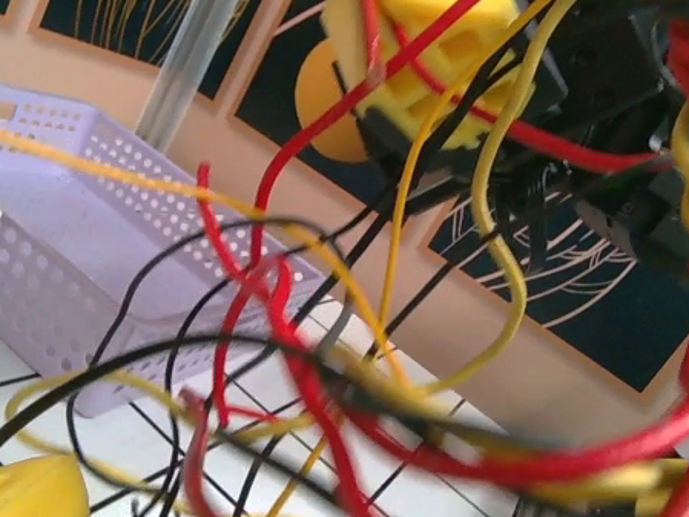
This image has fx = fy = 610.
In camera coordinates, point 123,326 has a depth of 34.0 centimeters.
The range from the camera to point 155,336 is 35.3 centimeters.
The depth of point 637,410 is 69.9 centimeters.
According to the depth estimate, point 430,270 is 78.8 centimeters from the camera.
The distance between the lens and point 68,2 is 71.4 centimeters.
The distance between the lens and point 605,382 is 71.1 centimeters.
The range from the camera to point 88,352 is 35.7 centimeters.
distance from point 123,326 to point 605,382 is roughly 58.0 centimeters
